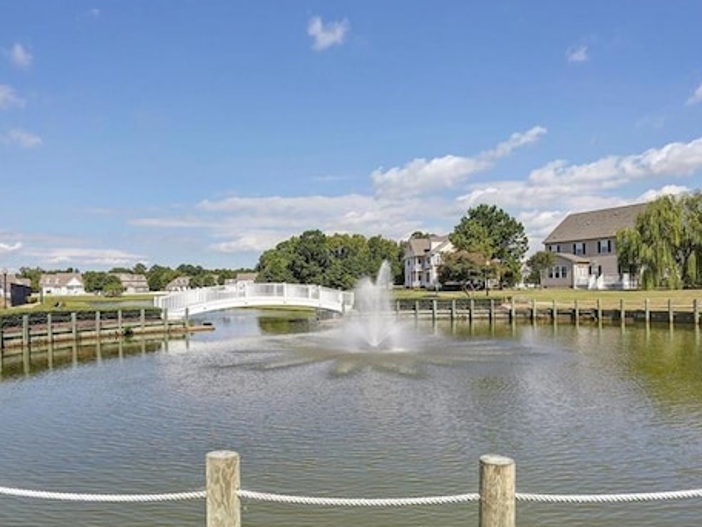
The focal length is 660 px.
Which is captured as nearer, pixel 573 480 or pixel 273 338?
pixel 573 480

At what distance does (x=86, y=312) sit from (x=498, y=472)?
114 ft

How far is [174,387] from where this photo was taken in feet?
60.2

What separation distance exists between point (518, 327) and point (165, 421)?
33.1 metres

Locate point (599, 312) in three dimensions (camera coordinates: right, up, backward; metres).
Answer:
(16.91, -3.35, -45.58)

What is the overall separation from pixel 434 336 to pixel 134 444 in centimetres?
2568

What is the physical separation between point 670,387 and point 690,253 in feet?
125

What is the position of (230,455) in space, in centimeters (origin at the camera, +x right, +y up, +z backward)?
(-90, -143, -480)

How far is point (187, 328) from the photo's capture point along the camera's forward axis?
39.3 meters

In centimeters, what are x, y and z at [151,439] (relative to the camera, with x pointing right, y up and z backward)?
(-376, -333, -1210)

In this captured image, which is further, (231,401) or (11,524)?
(231,401)

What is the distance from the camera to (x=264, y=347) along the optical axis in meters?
30.1

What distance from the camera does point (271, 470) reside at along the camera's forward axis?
9.90 metres

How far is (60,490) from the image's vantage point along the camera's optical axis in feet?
29.8

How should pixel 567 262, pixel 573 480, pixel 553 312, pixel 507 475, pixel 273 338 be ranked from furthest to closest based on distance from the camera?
pixel 567 262 > pixel 553 312 > pixel 273 338 > pixel 573 480 > pixel 507 475

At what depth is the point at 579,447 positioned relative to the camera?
11.2m

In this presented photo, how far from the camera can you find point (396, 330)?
38964 mm

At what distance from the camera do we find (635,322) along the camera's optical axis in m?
43.8

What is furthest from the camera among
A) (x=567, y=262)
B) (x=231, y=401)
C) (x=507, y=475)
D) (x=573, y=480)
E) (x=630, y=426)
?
(x=567, y=262)

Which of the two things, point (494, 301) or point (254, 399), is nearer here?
point (254, 399)

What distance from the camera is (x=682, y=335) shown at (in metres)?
34.7

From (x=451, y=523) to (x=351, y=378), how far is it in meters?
11.7

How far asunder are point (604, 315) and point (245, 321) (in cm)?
2772
